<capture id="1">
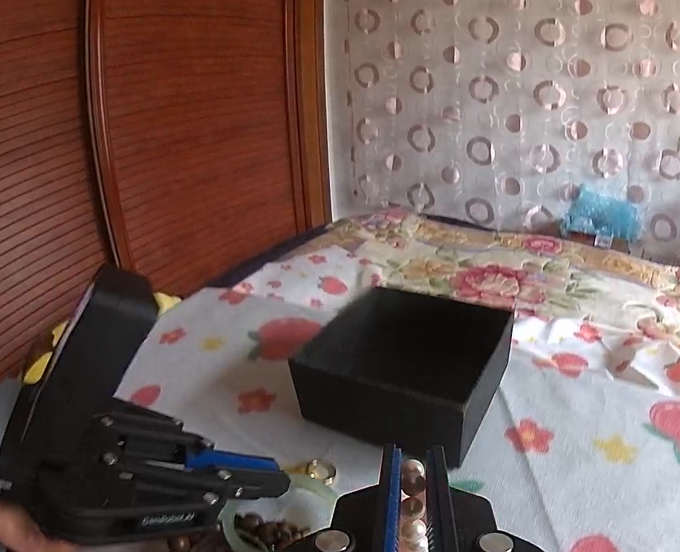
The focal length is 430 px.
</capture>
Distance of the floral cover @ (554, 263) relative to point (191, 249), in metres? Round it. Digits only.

1.06

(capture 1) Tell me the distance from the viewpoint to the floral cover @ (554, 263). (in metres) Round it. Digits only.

1.18

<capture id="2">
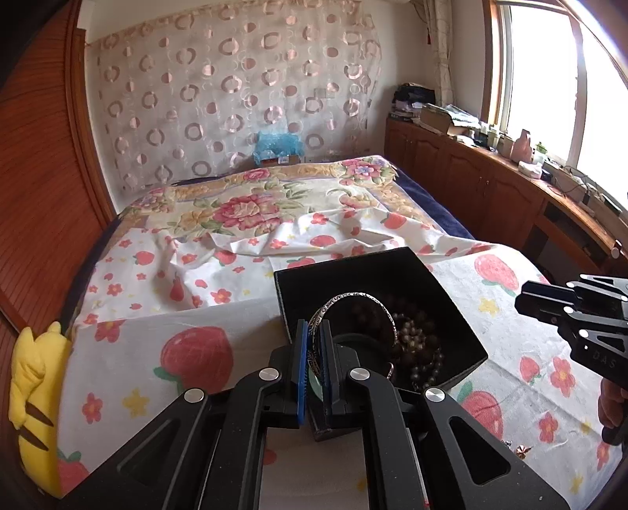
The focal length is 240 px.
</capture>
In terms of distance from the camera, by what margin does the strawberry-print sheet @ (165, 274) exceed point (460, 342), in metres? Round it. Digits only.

0.48

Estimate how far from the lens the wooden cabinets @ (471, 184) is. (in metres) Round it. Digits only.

1.19

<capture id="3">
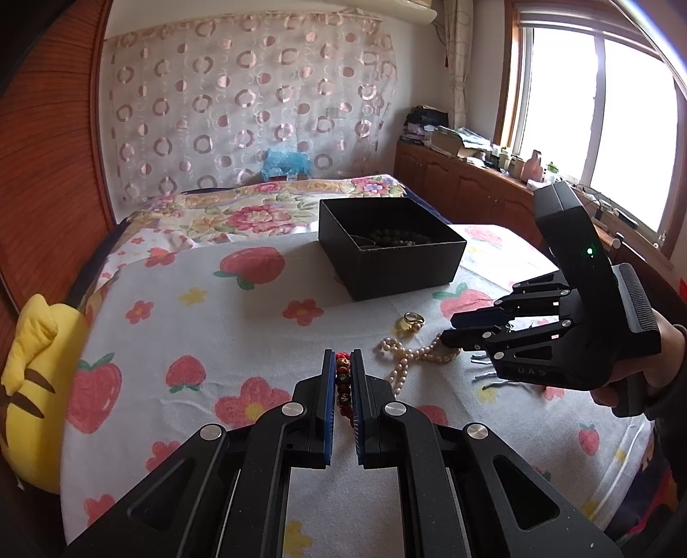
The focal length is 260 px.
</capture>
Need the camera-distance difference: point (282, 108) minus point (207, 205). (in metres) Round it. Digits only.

0.50

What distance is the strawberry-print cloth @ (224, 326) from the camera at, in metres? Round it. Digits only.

0.22

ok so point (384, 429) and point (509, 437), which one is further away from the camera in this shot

point (509, 437)

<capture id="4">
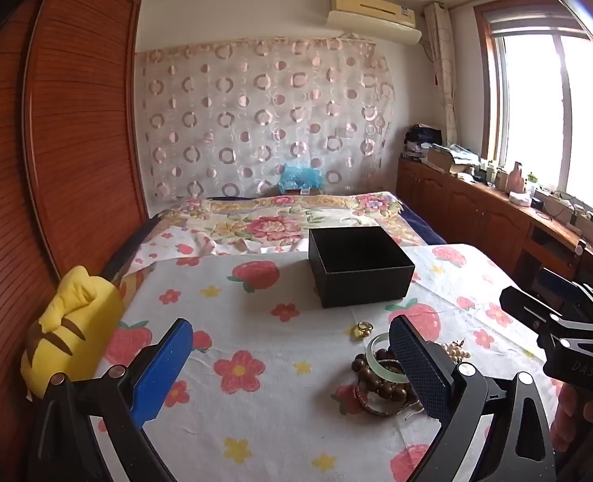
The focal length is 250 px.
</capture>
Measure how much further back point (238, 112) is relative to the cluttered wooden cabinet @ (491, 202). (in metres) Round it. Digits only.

0.69

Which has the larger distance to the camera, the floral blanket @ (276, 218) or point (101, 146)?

floral blanket @ (276, 218)

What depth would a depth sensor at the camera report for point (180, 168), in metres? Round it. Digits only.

1.96

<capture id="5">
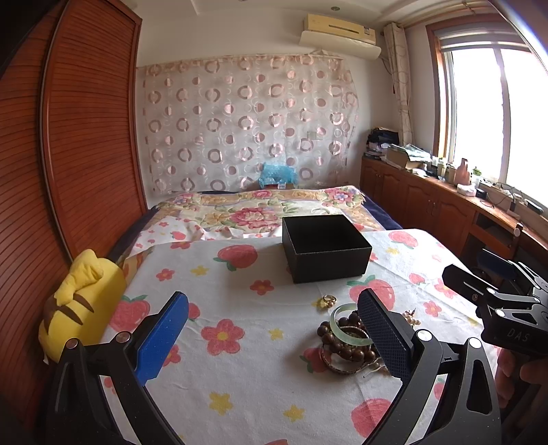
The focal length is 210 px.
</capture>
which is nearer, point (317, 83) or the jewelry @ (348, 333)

jewelry @ (348, 333)

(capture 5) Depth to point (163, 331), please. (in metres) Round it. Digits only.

0.08

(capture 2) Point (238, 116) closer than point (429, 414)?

no

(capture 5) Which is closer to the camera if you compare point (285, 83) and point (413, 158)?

point (413, 158)

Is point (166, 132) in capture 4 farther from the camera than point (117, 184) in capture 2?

yes

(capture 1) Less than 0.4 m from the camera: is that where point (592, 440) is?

yes

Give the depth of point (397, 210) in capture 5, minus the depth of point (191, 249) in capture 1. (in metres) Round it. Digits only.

0.55

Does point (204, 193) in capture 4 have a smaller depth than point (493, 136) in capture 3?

no

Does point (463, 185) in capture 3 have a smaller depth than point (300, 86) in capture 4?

yes

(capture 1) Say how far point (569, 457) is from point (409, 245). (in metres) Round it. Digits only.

1.16

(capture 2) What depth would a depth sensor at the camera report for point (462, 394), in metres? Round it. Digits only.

0.16

